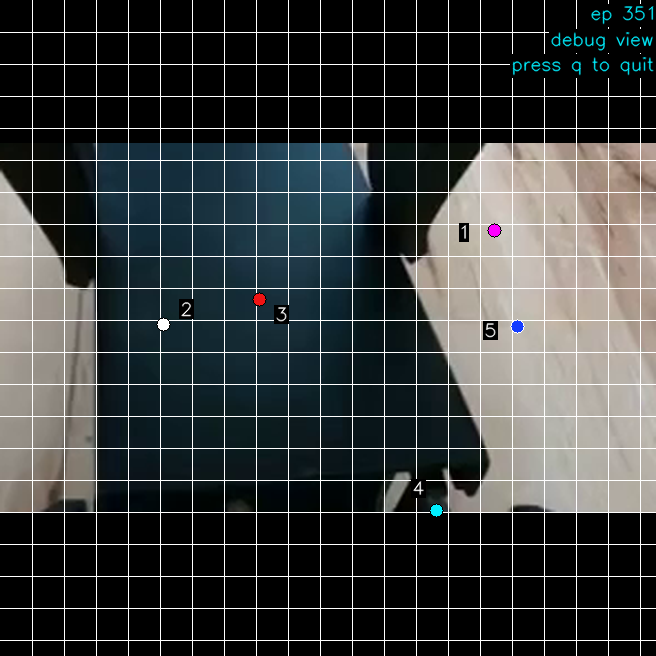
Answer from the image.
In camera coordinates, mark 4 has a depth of 0.097 m.
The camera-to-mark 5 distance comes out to 0.188 m.
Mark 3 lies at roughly 0.110 m from the camera.
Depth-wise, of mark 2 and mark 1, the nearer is mark 2.
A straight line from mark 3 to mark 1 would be 0.119 m long.
